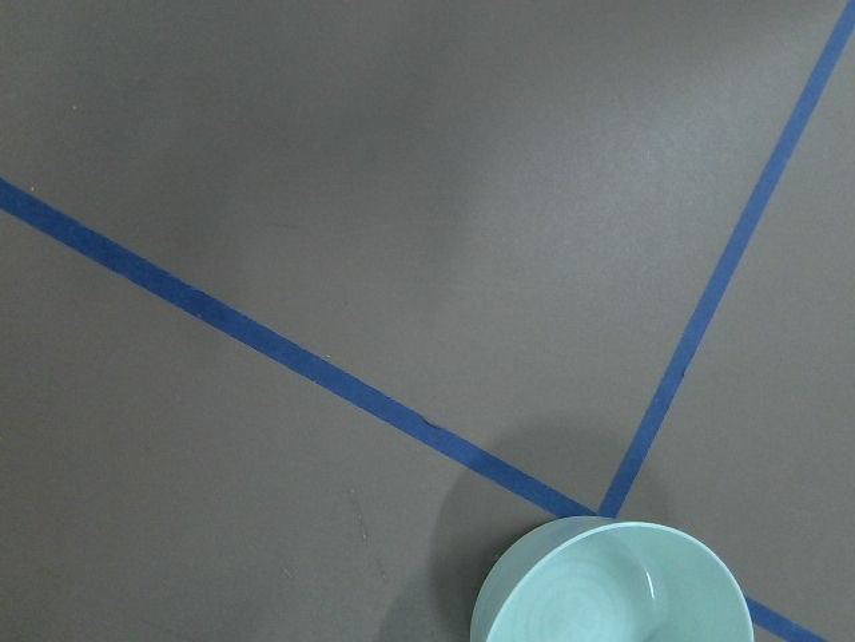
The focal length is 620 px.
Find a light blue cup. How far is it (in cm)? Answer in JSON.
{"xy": [583, 578], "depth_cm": 27.8}
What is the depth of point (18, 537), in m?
0.24
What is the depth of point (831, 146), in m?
0.32
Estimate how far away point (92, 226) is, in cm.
24.2
